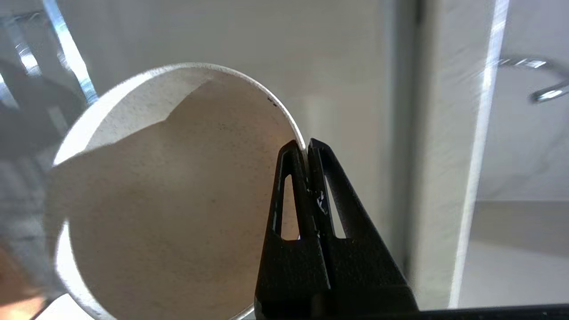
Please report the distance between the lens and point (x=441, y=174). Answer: I'd estimate 0.255 m.
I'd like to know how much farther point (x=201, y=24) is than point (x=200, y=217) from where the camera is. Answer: It's 0.082 m deeper.
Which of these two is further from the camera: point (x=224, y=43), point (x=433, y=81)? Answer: That would be point (x=224, y=43).
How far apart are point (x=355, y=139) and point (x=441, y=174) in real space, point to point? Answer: I'd say 0.082 m.
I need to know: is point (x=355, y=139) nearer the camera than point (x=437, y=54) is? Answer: No.
